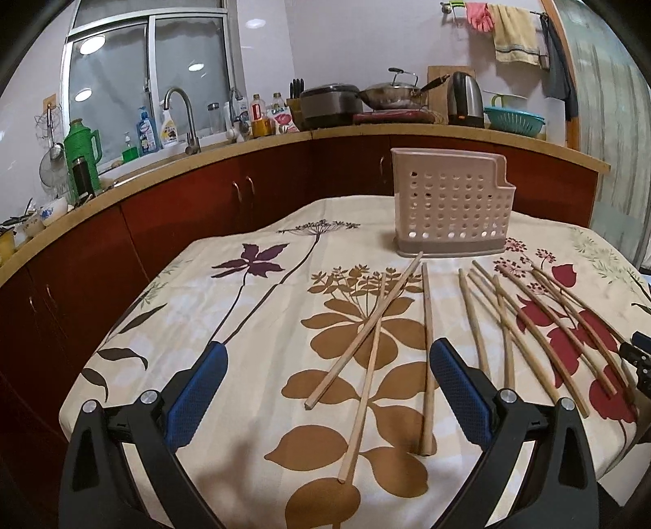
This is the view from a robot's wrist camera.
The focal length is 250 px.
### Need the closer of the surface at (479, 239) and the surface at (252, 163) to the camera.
surface at (479, 239)

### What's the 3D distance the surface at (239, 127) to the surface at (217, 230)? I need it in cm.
75.3

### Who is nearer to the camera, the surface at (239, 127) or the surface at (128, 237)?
surface at (128, 237)

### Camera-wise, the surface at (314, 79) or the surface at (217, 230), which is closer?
surface at (217, 230)

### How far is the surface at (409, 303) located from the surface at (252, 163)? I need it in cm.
74.7

